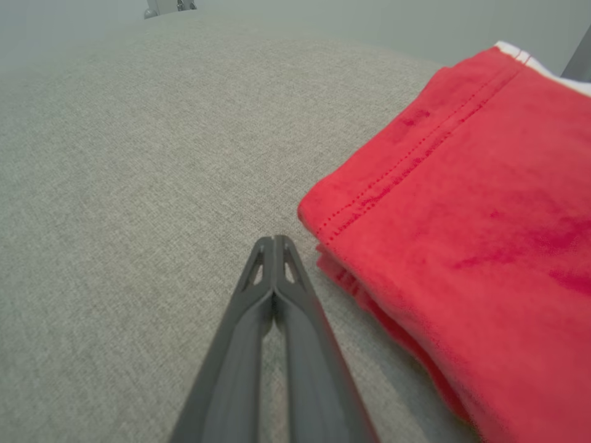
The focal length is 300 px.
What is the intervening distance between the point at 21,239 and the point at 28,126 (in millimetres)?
133

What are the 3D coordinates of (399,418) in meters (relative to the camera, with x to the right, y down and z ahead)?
(0.034, 0.065, 0.103)

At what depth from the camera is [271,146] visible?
0.196m

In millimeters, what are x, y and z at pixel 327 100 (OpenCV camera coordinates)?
(23, -90, 230)

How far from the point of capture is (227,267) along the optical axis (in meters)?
0.140

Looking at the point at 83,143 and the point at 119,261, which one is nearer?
the point at 119,261

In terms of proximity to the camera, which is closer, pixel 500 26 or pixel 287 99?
pixel 287 99

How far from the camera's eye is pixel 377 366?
109 mm

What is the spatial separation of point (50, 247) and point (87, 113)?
139 millimetres

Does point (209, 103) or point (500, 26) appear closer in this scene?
point (209, 103)

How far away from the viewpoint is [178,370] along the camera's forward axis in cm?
11.3

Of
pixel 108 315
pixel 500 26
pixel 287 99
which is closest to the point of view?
pixel 108 315

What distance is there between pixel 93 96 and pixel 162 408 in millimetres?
266

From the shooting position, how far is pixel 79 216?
160 mm

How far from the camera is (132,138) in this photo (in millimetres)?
206

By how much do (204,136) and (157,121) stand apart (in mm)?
47

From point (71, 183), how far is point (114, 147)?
39mm

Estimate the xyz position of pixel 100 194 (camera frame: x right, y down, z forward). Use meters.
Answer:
(-0.119, -0.017, 0.171)

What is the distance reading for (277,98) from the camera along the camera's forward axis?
23.5cm

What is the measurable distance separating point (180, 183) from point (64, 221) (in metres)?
0.069

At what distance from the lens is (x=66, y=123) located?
223mm

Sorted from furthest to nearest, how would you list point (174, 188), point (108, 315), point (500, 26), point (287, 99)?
point (500, 26)
point (287, 99)
point (174, 188)
point (108, 315)

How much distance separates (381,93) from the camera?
0.233 m
